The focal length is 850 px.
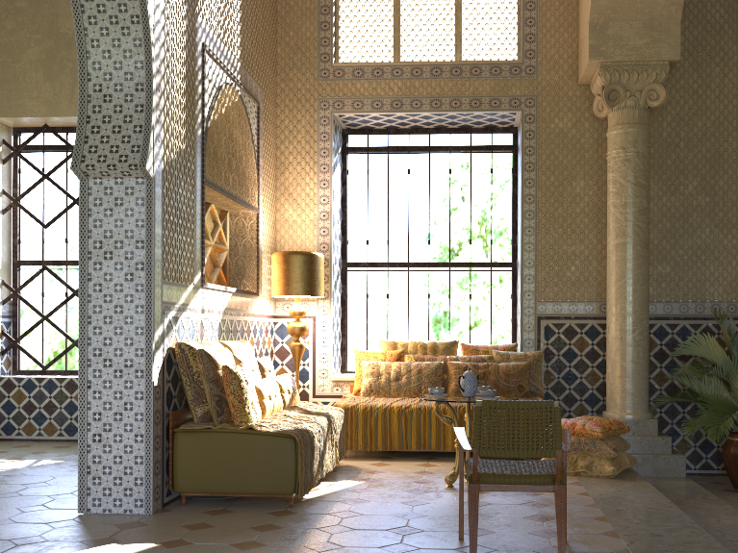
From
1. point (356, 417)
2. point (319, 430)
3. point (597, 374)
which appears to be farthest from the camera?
point (597, 374)

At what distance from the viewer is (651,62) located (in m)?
11.5

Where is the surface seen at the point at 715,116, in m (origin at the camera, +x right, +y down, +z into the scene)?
(5.04, -2.32, 12.31)

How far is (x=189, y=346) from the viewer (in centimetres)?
852

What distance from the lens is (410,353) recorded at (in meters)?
12.3

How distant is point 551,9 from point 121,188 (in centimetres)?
749

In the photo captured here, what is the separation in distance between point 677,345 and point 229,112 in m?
7.04

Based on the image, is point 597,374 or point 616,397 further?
point 597,374

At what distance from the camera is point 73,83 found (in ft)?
44.3

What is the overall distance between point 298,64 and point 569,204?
4.55m

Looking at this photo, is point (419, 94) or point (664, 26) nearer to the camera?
point (664, 26)

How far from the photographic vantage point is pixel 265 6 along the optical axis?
12487mm

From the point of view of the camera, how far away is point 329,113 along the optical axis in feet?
42.7

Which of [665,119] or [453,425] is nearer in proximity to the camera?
[453,425]

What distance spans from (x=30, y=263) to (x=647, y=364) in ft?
31.8

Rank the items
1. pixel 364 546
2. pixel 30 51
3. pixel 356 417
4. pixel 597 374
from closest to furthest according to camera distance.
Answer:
pixel 364 546 < pixel 356 417 < pixel 597 374 < pixel 30 51

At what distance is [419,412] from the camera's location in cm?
1122

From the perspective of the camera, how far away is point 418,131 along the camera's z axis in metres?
13.8

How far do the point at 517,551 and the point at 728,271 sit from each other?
737 centimetres

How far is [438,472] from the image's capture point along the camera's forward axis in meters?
10.2

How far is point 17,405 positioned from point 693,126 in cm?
1097

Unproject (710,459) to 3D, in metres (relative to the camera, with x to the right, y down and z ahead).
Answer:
(4.96, 2.65, 11.99)

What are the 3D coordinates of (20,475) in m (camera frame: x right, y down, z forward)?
(-4.07, 2.34, 10.07)
